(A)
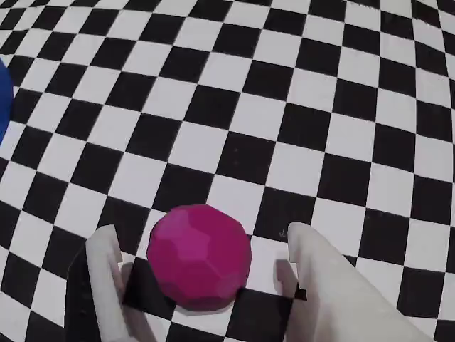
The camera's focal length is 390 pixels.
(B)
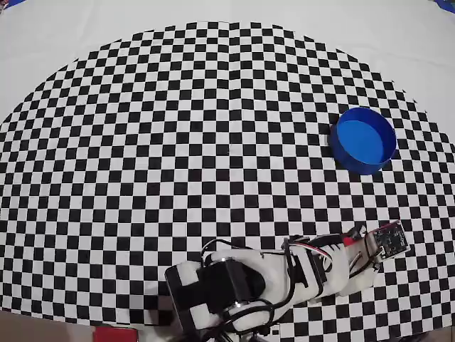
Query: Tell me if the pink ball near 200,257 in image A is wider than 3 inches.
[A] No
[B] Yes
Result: [A] No
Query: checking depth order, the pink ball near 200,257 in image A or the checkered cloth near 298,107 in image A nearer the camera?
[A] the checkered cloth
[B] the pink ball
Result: [B] the pink ball
